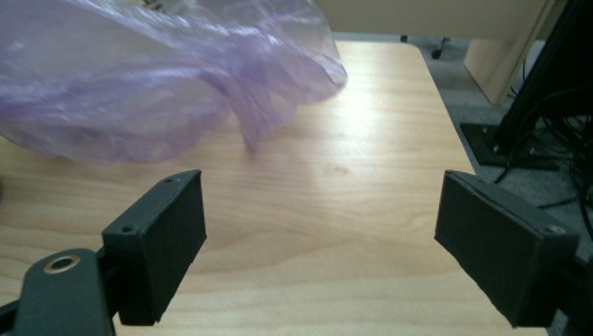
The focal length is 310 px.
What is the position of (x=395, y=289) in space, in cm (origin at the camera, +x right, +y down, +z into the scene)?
(5.0, 6.2, 15.4)

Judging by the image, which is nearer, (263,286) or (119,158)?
(263,286)

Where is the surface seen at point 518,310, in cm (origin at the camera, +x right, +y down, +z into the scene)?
(5.1, 3.3, 6.9)

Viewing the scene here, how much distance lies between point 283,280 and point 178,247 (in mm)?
89

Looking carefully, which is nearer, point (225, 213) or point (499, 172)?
point (225, 213)

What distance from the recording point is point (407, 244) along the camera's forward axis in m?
0.17

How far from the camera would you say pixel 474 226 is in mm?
82

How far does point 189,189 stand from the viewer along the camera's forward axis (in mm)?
88

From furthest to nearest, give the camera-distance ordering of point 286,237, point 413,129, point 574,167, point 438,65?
point 438,65, point 574,167, point 413,129, point 286,237

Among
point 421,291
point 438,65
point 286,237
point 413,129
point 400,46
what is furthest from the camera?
point 438,65

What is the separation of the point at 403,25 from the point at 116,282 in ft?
5.40

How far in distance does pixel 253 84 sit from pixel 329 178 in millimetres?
82

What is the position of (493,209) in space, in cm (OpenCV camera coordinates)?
(4.9, 1.0, 7.5)

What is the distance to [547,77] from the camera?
1092 millimetres

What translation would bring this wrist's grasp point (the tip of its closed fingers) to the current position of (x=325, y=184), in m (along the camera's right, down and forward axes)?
(0.012, 0.005, 0.099)

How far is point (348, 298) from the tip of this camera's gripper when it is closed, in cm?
7.2

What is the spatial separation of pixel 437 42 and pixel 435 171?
241.9cm

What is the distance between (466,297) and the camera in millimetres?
150

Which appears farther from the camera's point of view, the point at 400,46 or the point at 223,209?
the point at 400,46

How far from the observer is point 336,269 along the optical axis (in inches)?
6.40

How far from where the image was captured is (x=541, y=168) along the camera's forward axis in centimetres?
125.6

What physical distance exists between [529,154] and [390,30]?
83.4cm

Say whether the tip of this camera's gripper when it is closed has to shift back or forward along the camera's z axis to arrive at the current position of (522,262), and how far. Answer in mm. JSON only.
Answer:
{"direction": "back", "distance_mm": 45}

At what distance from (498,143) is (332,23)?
944 mm

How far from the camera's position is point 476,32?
1.43m

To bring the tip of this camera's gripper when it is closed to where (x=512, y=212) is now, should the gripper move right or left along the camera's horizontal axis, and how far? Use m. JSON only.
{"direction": "right", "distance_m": 0.042}

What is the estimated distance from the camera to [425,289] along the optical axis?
0.503 feet
